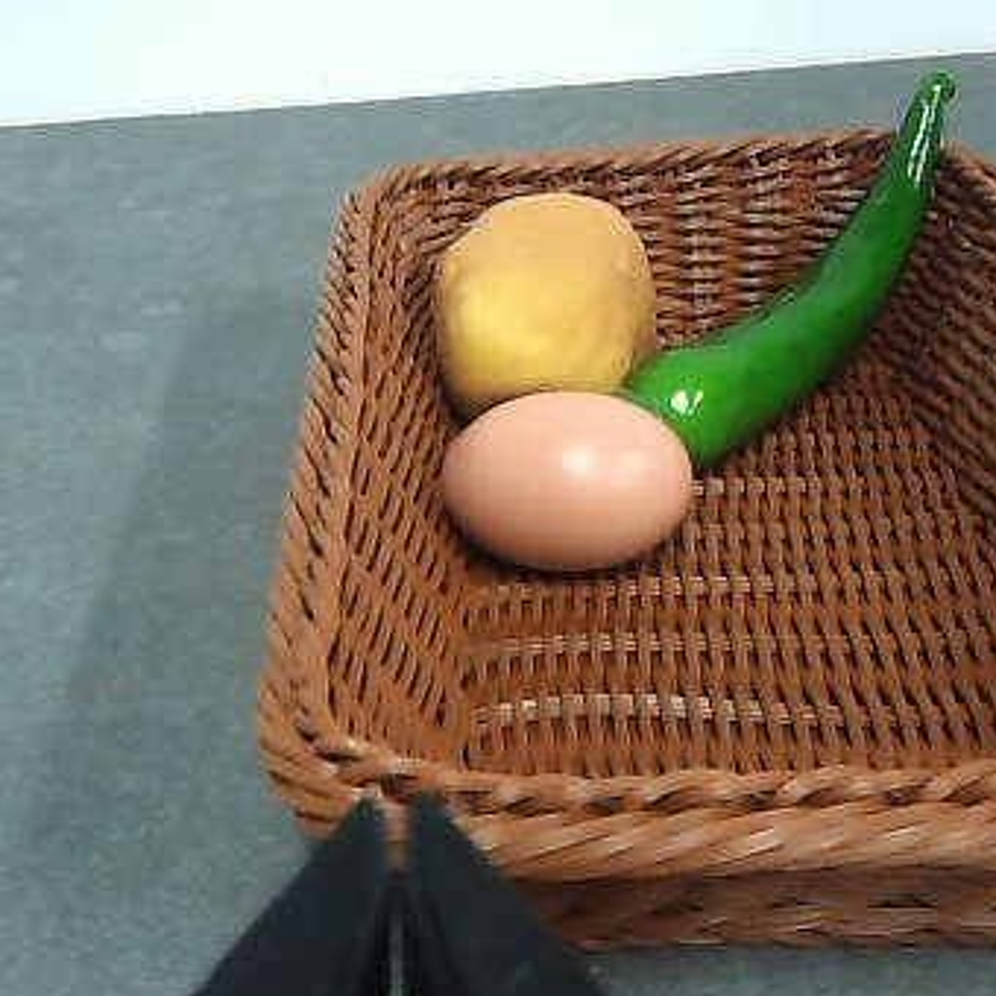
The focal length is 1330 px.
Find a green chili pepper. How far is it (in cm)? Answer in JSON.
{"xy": [801, 311], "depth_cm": 37.2}
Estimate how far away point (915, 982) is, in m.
0.237
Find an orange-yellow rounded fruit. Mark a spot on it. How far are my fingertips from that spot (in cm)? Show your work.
Where the fingertips would meet: pixel (407, 836), depth ≈ 12.3 cm
Orange-yellow rounded fruit: pixel (549, 297), depth ≈ 34.5 cm
Ahead = object depth − fingertip depth = 34.5 − 12.3 = 22.2 cm
Right of the fingertips ≈ 3.9 cm
Down from the fingertips ≈ -8.7 cm
Distance = √(ahead² + right² + down²) = √(22.2² + 3.9² + (-8.7)²) = 24.2 cm
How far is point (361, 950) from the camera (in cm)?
9.5
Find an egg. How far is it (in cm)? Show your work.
Location: (566, 478)
Edge pixels: (443, 483), (692, 483)
Span in the image = 692 − 443 = 249 px
True span ≈ 5.9 cm
Depth = focal length × true span / span in the image = 1330 × 5.9 / 249 = 31.5 cm
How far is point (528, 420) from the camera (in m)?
0.314
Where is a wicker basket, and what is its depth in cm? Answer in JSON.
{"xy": [789, 824], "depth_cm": 19.3}
